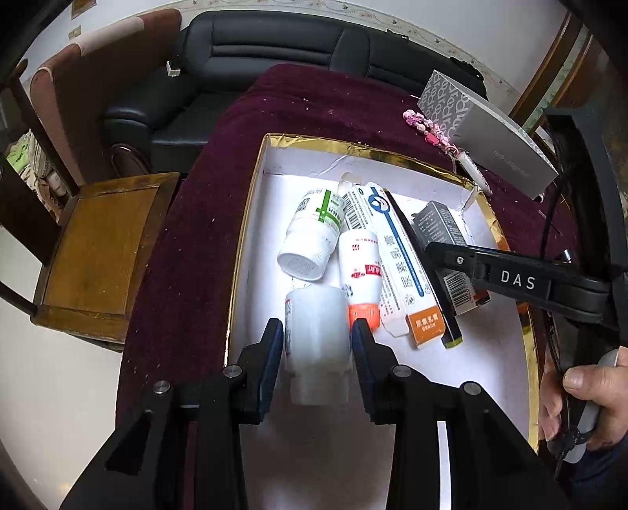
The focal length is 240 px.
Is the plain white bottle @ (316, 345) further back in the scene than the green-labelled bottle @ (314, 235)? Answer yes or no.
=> No.
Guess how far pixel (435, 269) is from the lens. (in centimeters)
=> 17.0 cm.
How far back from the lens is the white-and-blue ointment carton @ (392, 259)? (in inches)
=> 6.3 in.
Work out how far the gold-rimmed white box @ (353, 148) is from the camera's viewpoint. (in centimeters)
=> 18.5 cm.
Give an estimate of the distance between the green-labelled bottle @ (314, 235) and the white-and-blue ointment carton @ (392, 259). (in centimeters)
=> 6.0 cm.
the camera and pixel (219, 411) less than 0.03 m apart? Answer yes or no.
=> No.
